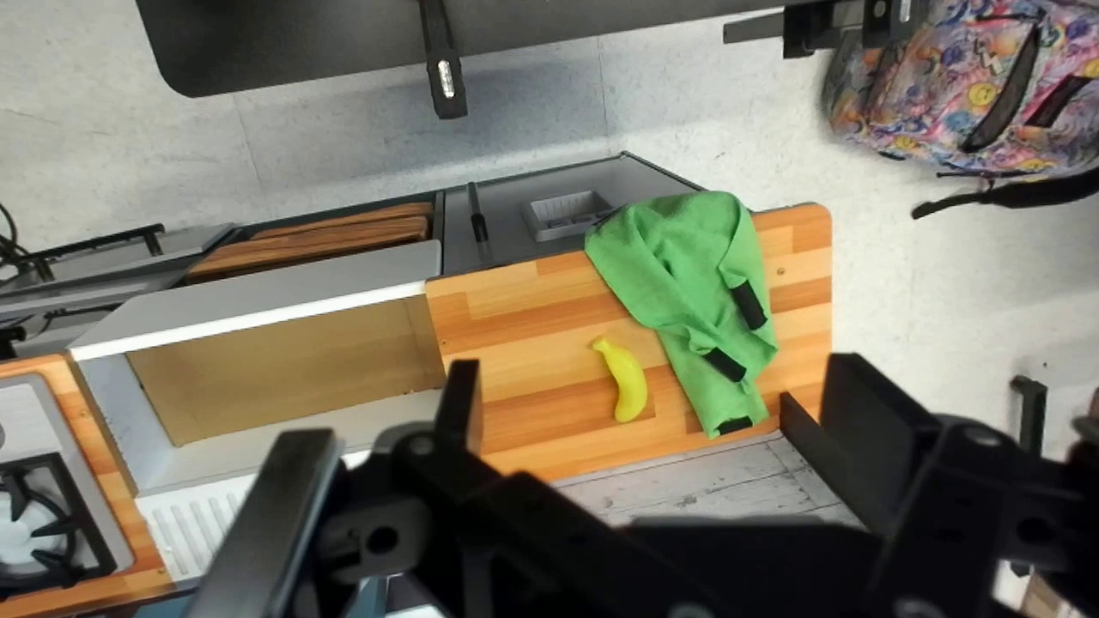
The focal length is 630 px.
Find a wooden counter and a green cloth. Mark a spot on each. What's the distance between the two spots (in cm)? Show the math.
Wooden counter: at (514, 317), depth ~ 59.6 cm
Green cloth: at (686, 265), depth ~ 57.0 cm
Gap across the image ~ 16.4 cm
Depth gap = 59.6 - 57.0 = 2.6 cm
Straight-line distance = sqrt(gap across the image**2 + depth gap**2) = sqrt(16.4**2 + 2.6**2) = 16.6 cm
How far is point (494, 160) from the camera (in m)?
1.099
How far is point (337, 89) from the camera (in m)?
1.037
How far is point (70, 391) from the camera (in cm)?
56.9
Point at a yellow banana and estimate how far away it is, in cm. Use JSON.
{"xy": [626, 383], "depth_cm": 61.0}
